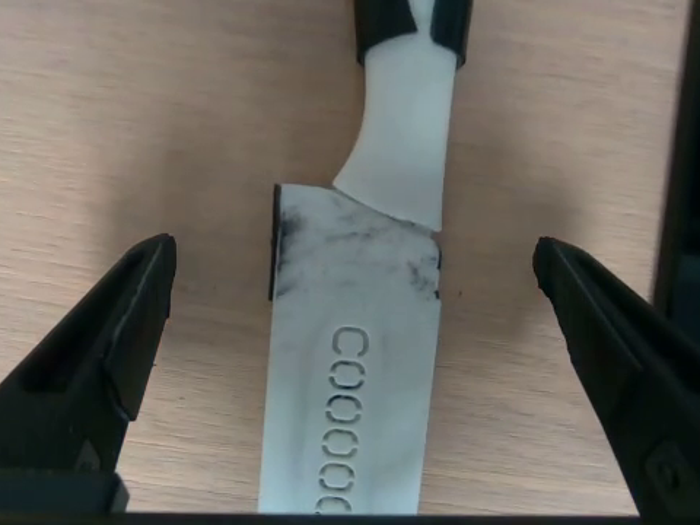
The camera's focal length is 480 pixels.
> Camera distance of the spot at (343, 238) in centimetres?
13.0 cm
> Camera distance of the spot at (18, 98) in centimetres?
14.6 cm
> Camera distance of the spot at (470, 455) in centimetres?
16.2 cm
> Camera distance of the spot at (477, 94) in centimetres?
15.9 cm
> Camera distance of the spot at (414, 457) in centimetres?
13.2 cm
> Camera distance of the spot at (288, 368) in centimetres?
13.0 cm
